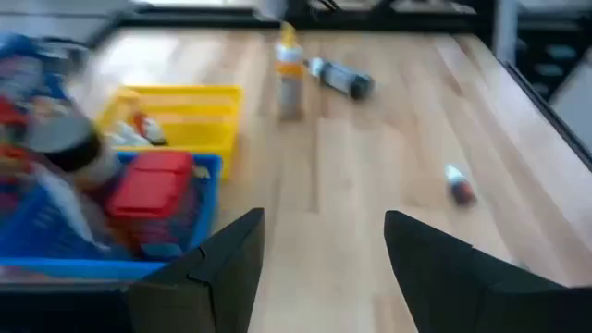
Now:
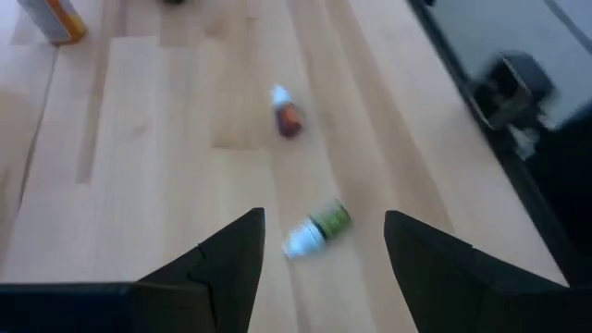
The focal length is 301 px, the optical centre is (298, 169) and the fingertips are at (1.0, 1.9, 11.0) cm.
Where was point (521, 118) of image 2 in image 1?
out of view
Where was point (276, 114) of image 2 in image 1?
[451, 187]
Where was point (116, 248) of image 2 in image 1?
[342, 266]
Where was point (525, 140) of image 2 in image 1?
out of view
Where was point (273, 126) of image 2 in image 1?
[448, 196]
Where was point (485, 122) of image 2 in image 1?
out of view
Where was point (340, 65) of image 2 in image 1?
[495, 158]
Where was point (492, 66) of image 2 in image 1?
out of view
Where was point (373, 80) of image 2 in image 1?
[525, 174]
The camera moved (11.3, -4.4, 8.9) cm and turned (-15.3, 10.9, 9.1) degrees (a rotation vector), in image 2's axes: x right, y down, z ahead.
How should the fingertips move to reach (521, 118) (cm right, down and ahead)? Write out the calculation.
In image 1: out of view, so can't triangulate
Depth ≈ 22.8 cm
Right of the camera ≈ 17.1 cm
Down from the camera ≈ -3.9 cm
Offset = (right, down, depth) − fingertips = (17.1, -3.9, 22.8) − (1.0, 1.9, 11.0) = (16.1, -5.8, 11.8) cm
Would closing now pinch that exact spot? no
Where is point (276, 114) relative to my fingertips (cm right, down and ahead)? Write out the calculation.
In image 1: (451, 187)
Lens distortion: small
Without the rotation = (451, 187) rotated by (15.3, -10.9, -9.1) degrees = (382, 88)
Disparity in x = 382 − 276 = 106 px
Pixels from centre = 382 − 298 = 84 px
Depth = (focal length × move right − pixels from centre × move ahead) ÷ disparity = (301 × 11.3 − 84 × 8.9) ÷ 106 = (3401.3 − 747.6) ÷ 106 = 2653.7 ÷ 106 = 25.0 cm
Right of the camera = (x − centre x) × depth ÷ focal length = (276 − 298) × 25.0 ÷ 301 = -1.8 cm
Down from the camera = (y − centre y) × depth ÷ focal length = (114 − 169) × 25.0 ÷ 301 = -4.6 cm
Offset = (right, down, depth) − fingertips = (-1.8, -4.6, 25.0) − (1.0, 1.9, 11.0) = (-2.8, -6.5, 14.0) cm
Would closing now pinch that exact spot? no
